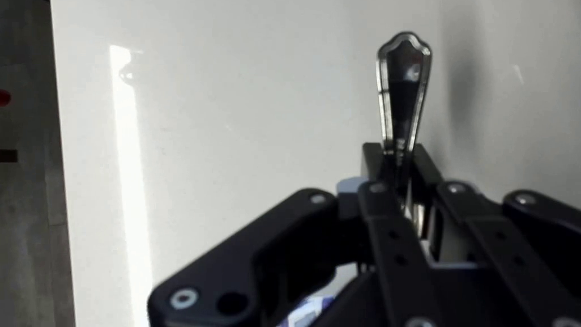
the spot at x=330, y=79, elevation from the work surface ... 0 millimetres
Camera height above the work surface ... 215 millimetres
